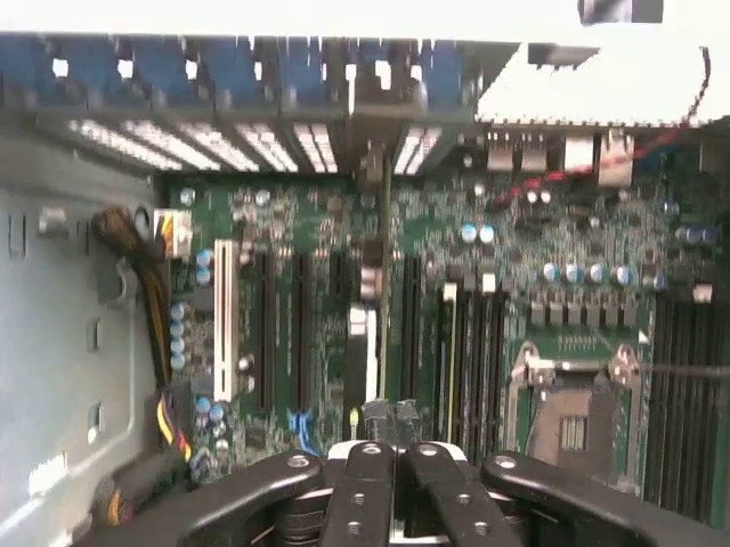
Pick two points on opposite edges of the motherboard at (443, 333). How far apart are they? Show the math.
Actual span ≈ 27.6 cm
Edges: (173, 346), (665, 323)
Apparent span = √((665 - 173)² + (346 - 323)²) = 493 px
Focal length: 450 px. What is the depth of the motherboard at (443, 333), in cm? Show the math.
Depth = focal length × actual span / apparent span = 450 × 27.6 / 493 = 25.2 cm
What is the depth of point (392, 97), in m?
0.141
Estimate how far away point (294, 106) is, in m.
0.140
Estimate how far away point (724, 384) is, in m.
0.255
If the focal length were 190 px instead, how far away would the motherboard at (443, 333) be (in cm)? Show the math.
Depth = focal length × actual span / apparent span = 190 × 27.6 / 493 = 10.6 cm
